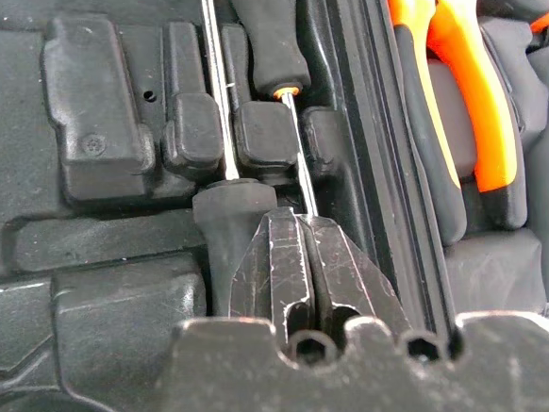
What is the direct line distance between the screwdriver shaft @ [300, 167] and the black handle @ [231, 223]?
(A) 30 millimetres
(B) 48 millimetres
(A) 30 millimetres
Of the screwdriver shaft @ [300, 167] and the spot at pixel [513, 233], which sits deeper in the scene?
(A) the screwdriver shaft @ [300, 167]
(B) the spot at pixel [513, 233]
(B) the spot at pixel [513, 233]
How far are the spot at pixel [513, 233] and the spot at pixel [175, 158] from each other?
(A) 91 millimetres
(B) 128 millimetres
(B) 128 millimetres
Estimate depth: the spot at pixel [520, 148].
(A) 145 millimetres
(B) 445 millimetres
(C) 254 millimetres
(A) 145 millimetres
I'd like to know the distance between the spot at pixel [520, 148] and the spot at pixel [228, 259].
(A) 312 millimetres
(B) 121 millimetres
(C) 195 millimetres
(B) 121 millimetres
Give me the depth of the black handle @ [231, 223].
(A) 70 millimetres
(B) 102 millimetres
(B) 102 millimetres
